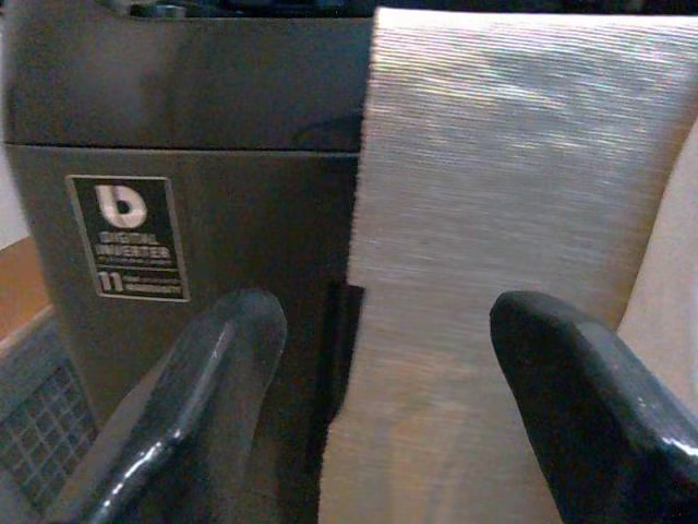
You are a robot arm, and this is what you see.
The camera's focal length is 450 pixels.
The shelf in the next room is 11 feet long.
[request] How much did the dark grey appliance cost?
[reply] I can't tell its price from the photo.
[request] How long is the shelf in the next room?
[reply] 11 feet
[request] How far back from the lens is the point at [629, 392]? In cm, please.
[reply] 6.2
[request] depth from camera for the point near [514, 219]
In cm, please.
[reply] 19.1
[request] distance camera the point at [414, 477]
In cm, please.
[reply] 25.3
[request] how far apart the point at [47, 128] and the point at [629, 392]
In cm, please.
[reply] 23.2
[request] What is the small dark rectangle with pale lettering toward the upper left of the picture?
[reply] It is a label on the front of a dark grey appliance.
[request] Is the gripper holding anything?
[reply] It doesn't clearly appear to be holding anything, though a ribbed, silvery sheet is in view between its dark fingers.
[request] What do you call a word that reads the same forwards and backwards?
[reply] A palindrome
